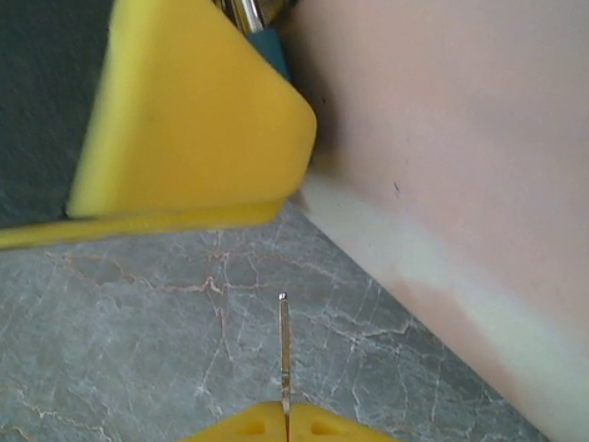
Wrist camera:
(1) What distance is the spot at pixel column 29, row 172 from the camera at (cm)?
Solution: 5.6
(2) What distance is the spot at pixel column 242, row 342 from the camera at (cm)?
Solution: 22.1
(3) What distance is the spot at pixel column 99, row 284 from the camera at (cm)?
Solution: 28.7
